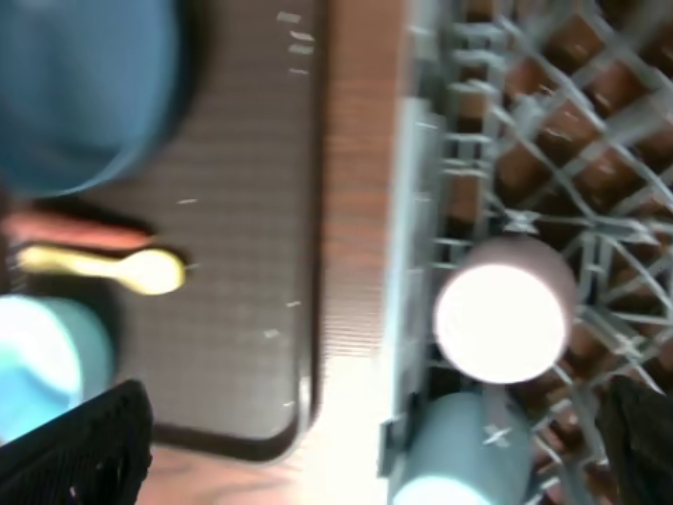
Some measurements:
How much is the distance from the spot at [167, 213] to the spot at [276, 263]? I need it in centimeters. Roughly is fine. Say it as you would aloud.
=> ten centimetres
How far is the spot at [253, 411] from where the picture was taken? I need it in centimeters. Roughly is fine. Say it as you would aloud.
=> thirty-six centimetres
What's the depth of the spot at [167, 213] in this frame? I need it in centimeters. Roughly is fine. Say it as you would aloud.
=> thirty-seven centimetres
